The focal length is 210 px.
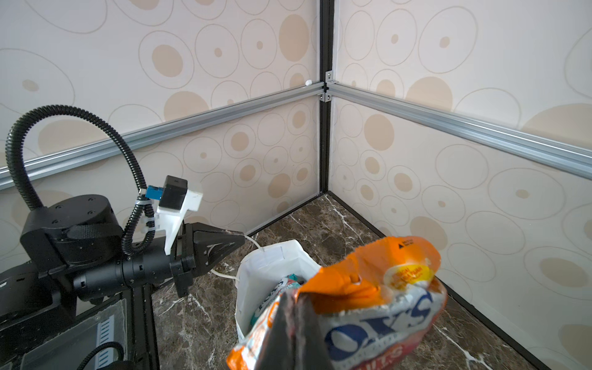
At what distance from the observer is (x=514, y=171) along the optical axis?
0.395 m

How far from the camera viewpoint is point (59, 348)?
54.1 cm

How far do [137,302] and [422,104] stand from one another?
0.924 meters

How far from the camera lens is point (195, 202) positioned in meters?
0.274

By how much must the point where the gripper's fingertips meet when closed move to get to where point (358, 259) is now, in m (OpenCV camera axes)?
(0.032, -0.015, 0.008)

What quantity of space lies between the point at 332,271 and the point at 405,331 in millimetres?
42

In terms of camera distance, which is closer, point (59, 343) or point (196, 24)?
point (196, 24)

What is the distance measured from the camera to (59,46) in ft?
1.178

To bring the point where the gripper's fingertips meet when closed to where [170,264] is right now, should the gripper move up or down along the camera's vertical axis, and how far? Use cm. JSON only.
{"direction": "down", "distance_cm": 4.6}

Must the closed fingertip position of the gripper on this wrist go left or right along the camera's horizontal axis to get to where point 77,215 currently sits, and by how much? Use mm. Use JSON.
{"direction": "left", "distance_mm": 241}

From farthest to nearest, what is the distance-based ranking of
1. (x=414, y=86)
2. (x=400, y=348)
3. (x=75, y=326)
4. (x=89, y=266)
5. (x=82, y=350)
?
(x=75, y=326)
(x=82, y=350)
(x=414, y=86)
(x=89, y=266)
(x=400, y=348)

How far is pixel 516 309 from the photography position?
487 millimetres

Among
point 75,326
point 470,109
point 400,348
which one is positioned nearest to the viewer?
point 400,348

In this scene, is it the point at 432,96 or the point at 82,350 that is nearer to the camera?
the point at 432,96

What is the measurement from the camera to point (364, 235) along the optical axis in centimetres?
73.8

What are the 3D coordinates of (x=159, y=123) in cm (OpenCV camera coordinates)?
(-32.6, -13.3, 49.4)

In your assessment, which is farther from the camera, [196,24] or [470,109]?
[196,24]

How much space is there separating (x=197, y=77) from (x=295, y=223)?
0.542m

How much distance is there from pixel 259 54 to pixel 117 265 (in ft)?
1.733

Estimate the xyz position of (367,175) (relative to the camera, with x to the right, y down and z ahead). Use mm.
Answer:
(251, -26, 730)

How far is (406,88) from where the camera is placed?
0.504m

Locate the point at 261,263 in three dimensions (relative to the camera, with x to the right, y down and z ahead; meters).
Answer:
(-0.070, 0.155, 0.426)

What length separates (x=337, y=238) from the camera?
0.734 metres

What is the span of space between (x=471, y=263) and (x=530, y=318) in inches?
5.45

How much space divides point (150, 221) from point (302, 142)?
23.27 inches

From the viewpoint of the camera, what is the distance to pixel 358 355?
0.283 ft

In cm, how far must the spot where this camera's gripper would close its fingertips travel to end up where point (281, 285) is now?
40.3
